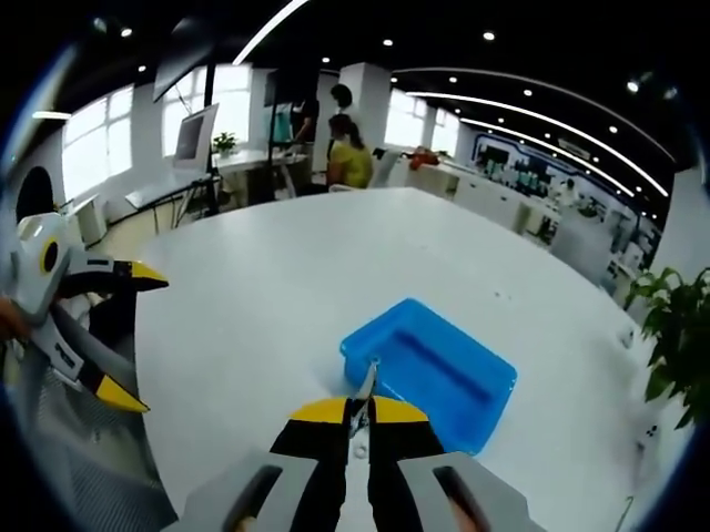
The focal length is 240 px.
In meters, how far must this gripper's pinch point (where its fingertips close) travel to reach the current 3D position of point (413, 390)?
0.137

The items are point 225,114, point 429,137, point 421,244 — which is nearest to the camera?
point 421,244

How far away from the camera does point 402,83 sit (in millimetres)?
3566

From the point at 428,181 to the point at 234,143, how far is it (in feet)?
8.530

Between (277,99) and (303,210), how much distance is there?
1308mm

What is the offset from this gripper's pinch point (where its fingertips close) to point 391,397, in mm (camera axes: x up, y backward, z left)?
(-43, -70, -27)

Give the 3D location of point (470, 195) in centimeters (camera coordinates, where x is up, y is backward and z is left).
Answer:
(96.1, -224.3, -124.7)

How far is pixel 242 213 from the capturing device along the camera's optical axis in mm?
611

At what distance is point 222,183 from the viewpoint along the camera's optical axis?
2403mm

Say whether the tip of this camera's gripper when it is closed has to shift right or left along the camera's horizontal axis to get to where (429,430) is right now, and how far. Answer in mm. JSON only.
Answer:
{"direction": "right", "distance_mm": 21}

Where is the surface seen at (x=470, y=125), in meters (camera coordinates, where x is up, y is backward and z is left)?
(3.966, -4.433, -2.859)

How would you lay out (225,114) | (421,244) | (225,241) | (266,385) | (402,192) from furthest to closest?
(225,114) → (402,192) → (421,244) → (225,241) → (266,385)

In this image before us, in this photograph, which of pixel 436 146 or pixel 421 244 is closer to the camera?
pixel 421 244

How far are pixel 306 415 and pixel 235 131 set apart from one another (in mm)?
4404

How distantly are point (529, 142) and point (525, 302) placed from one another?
227.07 inches

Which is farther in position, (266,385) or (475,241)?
(475,241)

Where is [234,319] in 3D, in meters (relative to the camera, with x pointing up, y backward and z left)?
(-0.051, -0.292, 0.170)

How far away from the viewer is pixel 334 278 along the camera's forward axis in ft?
1.301

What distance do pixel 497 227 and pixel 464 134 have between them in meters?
5.638

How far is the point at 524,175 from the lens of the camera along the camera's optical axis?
11.371 feet

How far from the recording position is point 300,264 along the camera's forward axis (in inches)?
16.52

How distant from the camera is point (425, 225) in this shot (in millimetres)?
661

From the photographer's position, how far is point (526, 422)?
0.643 feet

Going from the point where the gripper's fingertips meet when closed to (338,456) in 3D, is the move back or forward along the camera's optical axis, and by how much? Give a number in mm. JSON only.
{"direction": "back", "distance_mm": 69}

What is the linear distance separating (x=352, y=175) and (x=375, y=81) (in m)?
2.769

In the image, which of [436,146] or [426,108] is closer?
[426,108]

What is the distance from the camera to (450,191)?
3.305 m
